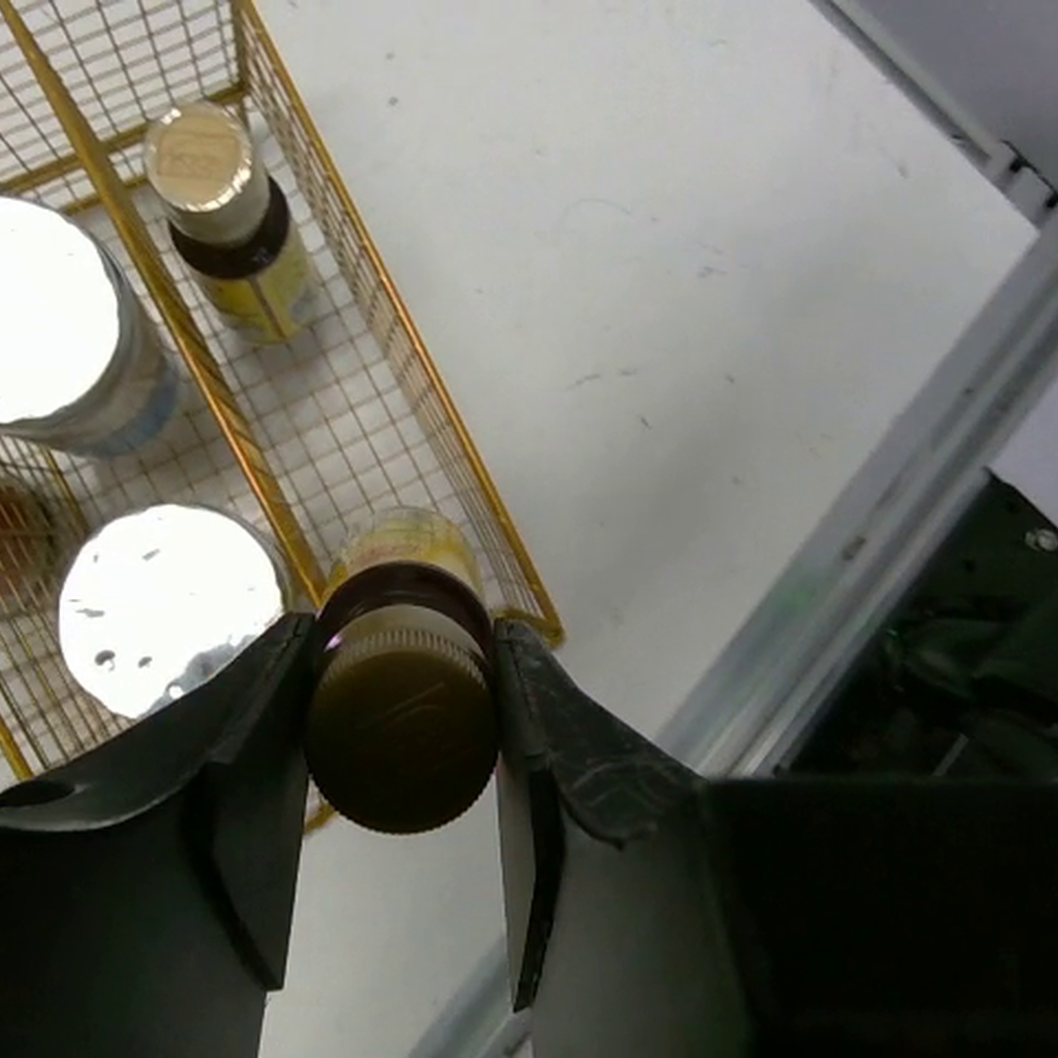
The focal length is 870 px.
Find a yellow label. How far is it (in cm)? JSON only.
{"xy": [265, 307], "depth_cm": 30.7}
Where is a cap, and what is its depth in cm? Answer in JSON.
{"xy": [206, 175], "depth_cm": 21.6}
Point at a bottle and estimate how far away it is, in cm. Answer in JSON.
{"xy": [236, 236], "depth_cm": 24.3}
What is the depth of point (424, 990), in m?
0.416
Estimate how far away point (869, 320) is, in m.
0.450
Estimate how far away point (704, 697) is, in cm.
43.8
